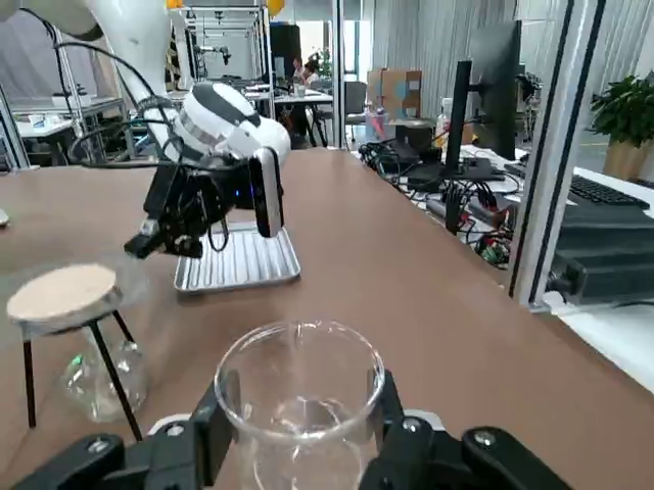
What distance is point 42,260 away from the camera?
716mm

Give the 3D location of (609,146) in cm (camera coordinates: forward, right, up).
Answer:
(342.6, 245.7, 87.7)

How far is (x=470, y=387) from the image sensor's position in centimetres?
42.2

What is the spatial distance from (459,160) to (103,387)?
117.3 centimetres

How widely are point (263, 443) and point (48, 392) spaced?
1.361 feet

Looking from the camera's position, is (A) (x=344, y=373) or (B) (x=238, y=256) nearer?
(A) (x=344, y=373)

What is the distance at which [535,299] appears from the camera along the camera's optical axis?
555 millimetres

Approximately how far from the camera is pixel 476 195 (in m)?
0.903

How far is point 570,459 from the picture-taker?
1.130 ft

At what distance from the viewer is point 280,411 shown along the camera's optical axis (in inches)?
7.25

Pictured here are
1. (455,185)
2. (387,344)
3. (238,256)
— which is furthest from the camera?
(455,185)

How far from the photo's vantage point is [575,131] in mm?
458

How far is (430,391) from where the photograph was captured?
0.419 metres

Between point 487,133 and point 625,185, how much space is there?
1.381 feet

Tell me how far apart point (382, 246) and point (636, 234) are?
0.425m

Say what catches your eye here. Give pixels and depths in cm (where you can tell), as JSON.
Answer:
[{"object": "small clear glass beaker", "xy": [298, 401]}, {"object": "thin black tripod", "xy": [103, 357], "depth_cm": 34.0}]

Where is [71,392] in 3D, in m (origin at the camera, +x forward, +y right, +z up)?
(0.371, -0.243, -0.138)

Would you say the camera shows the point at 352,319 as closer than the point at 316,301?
Yes
